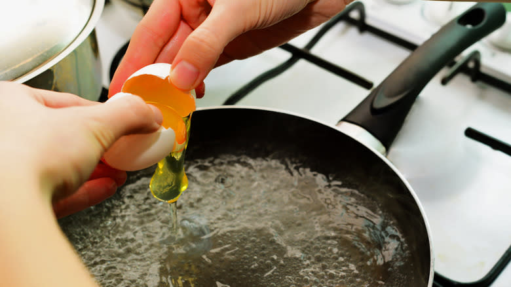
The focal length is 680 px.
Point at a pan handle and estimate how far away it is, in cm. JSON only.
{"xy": [421, 72], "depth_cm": 47.0}
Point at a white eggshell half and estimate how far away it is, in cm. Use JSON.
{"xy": [139, 148], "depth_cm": 34.7}
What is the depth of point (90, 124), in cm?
30.3
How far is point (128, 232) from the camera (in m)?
0.432
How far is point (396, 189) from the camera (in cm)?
43.1
